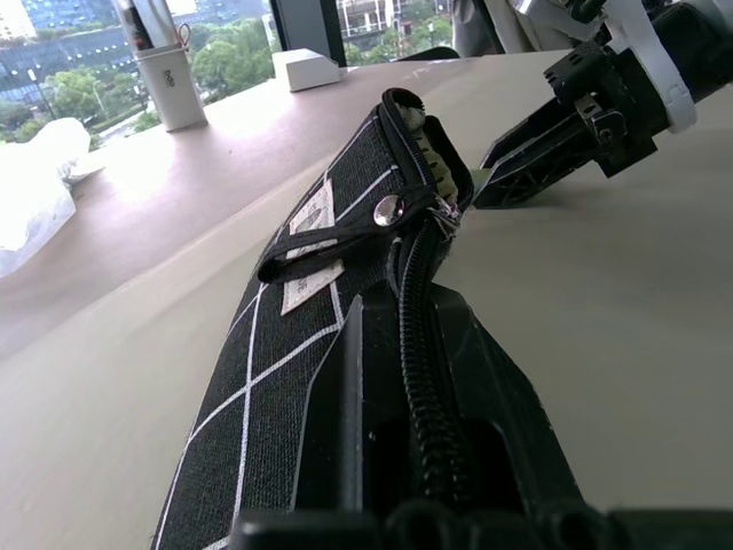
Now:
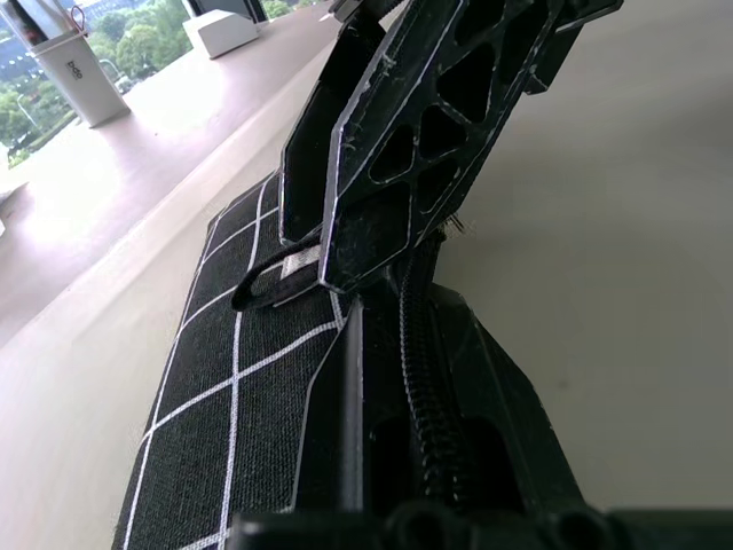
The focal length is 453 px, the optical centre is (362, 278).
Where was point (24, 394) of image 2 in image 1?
[73, 380]
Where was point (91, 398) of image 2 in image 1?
[139, 400]
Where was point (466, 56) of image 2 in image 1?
moved
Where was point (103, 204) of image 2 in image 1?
[170, 208]
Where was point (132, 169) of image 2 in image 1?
[201, 179]
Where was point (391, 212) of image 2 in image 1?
moved
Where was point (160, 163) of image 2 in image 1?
[230, 181]
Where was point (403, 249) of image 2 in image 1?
moved
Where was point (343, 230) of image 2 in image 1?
moved
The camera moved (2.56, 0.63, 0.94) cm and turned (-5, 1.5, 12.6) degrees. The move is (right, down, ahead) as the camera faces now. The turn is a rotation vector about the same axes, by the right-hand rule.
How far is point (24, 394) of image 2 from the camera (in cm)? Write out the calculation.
Same point in image 1: (73, 380)
Lens distortion: small
Corrected for the turn = (73, 380) rotated by (5, -1.5, -12.6) degrees = (88, 402)
Shift in x = 88 − 24 = 64 px
Pixels from centre = 88 − 362 = -274 px
Depth = (focal length × move right − pixels from centre × move ahead) ÷ shift = (453 × 2.56 − (-274) × 0.94) ÷ 64 = (1159.68 − (-257.56)) ÷ 64 = 1417.24 ÷ 64 = 22.1 cm
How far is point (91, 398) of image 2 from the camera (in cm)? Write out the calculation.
Same point in image 1: (139, 400)
Lens distortion: small
Corrected for the turn = (139, 400) rotated by (5, -1.5, -12.6) degrees = (157, 406)
Shift in x = 157 − 91 = 66 px
Pixels from centre = 157 − 362 = -205 px
Depth = (focal length × move right − pixels from centre × move ahead) ÷ shift = (453 × 2.56 − (-205) × 0.94) ÷ 66 = (1159.68 − (-192.7)) ÷ 66 = 1352.38 ÷ 66 = 20.5 cm
